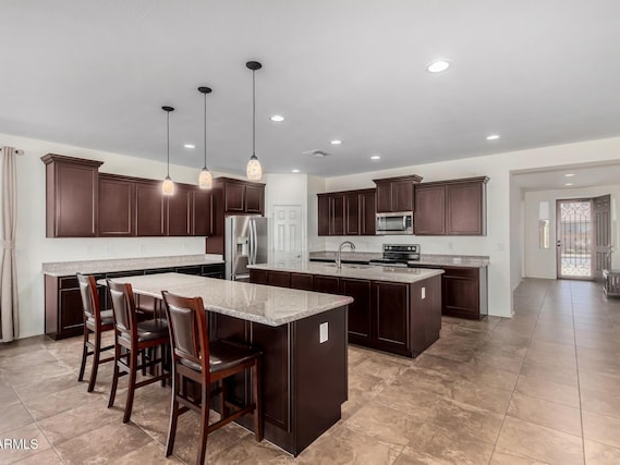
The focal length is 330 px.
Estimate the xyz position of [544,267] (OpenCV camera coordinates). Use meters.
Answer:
(6.96, 1.03, 9.91)

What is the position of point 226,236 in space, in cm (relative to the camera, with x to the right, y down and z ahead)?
(-160, 8, 632)

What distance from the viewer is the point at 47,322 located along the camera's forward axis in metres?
4.59

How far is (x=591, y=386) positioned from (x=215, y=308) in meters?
3.40

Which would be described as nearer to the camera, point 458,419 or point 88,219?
point 458,419

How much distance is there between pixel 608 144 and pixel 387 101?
3586 millimetres

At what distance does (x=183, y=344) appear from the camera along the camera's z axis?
6.77 feet

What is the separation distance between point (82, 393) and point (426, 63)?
3.99 metres

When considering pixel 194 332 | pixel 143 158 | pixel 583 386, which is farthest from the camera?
pixel 143 158

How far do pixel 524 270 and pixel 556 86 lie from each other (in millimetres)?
8752

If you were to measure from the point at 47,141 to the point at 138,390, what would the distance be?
12.6ft

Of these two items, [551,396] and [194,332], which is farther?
[551,396]

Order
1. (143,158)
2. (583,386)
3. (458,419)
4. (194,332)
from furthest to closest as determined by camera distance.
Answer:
1. (143,158)
2. (583,386)
3. (458,419)
4. (194,332)

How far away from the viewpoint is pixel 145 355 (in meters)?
3.32

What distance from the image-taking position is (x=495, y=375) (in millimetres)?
3262

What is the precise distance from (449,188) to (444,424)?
421 cm

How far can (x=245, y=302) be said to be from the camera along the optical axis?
96.2 inches

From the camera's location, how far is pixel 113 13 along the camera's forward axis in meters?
1.94

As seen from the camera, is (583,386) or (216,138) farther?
(216,138)

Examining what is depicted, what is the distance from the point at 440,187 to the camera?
5.84 meters

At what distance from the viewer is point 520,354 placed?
381cm

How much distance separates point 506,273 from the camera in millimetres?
5523

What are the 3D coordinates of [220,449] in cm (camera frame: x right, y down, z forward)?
(-59, 142, 218)
